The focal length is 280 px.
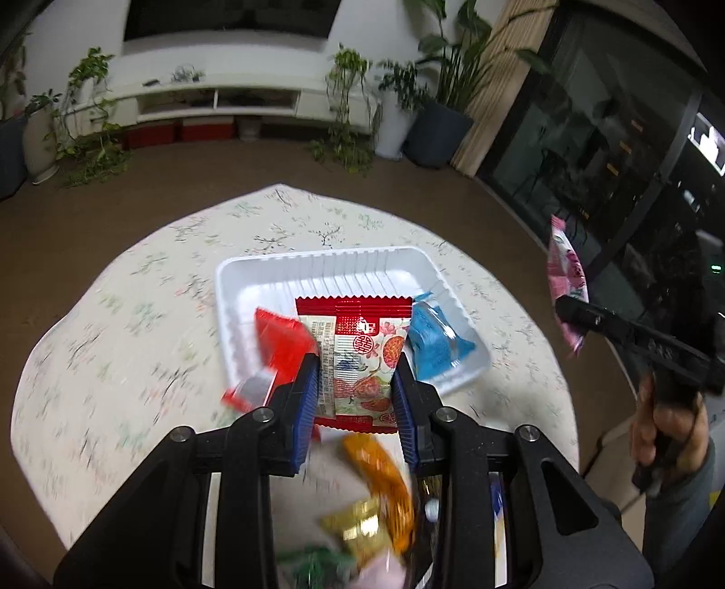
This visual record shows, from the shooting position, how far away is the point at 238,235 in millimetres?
348

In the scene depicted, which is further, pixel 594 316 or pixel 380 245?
pixel 380 245

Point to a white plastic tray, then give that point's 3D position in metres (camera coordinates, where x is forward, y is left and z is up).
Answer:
[316, 267], at (0.333, 0.044, 0.029)

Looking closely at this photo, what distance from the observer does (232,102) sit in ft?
4.313

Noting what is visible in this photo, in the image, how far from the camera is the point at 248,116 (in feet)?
4.654

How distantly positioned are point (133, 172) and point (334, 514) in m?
1.669

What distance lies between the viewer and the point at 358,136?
70.39 inches

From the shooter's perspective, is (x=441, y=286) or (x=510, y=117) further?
(x=510, y=117)

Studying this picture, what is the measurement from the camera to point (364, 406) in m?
0.112

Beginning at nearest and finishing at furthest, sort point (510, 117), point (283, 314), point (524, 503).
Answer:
1. point (524, 503)
2. point (283, 314)
3. point (510, 117)

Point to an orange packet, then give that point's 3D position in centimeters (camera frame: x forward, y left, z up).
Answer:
(385, 470), at (18.8, -2.5, -14.2)

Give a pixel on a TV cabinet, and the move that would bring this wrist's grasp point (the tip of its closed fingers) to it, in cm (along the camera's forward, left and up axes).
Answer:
(217, 99), offset (107.0, 78.5, 114.2)

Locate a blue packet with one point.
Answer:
(432, 339)

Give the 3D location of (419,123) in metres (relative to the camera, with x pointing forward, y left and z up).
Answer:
(1.707, -0.473, 1.195)

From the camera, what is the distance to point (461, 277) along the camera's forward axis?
0.427 metres

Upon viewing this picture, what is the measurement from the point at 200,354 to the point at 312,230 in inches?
9.39

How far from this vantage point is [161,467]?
50mm

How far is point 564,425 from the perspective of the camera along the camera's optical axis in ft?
0.953

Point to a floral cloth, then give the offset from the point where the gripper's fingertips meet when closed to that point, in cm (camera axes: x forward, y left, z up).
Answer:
(136, 317), offset (9.8, 22.7, 0.7)

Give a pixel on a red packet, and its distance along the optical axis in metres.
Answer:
[281,339], 0.225 metres

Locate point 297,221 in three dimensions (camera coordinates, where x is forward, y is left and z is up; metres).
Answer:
(0.400, 0.084, 0.104)

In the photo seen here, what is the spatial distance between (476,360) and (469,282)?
171mm

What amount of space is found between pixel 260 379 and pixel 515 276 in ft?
5.320
